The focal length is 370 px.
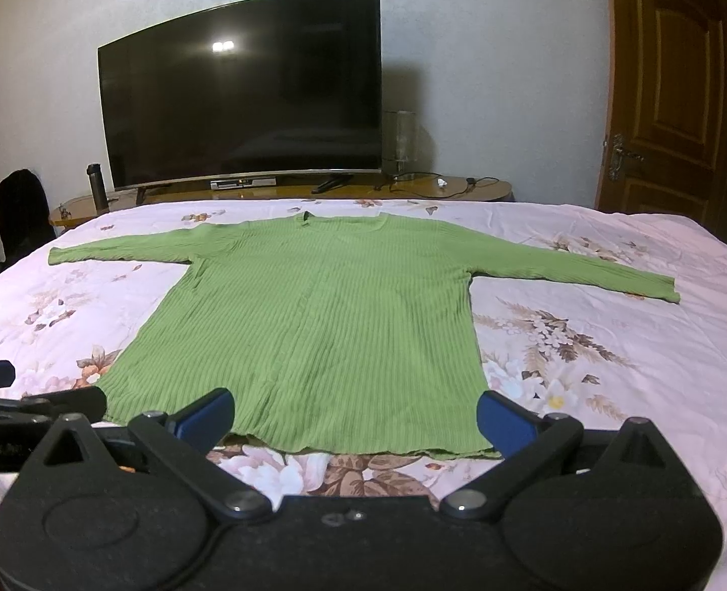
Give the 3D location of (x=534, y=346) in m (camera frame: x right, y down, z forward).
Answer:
(0.189, 0.056, 0.382)

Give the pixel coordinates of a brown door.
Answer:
(670, 97)

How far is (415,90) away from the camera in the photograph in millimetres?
1310

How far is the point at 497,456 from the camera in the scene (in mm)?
252

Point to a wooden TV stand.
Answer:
(286, 194)

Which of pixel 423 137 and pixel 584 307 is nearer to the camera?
pixel 584 307

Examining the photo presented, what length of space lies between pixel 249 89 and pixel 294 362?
3.714 ft

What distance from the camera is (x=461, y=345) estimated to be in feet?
1.251

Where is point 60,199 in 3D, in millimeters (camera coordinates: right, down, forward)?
(-1784, -582, 1627)

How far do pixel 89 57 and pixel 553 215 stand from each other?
216.1cm

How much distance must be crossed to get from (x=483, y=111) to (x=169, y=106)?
122.0cm

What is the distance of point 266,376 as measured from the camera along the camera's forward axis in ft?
1.108

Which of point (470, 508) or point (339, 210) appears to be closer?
point (470, 508)

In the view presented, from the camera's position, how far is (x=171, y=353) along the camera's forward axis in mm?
365

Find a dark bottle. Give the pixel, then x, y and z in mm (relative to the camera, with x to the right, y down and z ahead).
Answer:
(97, 180), at (-1099, -484, 1217)

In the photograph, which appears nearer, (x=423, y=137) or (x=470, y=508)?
(x=470, y=508)

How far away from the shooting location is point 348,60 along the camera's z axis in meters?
1.050

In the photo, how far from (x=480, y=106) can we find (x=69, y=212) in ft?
6.073

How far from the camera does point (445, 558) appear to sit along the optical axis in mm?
43

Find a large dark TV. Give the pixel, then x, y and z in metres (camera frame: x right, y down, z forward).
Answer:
[246,108], at (-0.406, -0.655, 1.152)

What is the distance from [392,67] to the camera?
1.271 meters
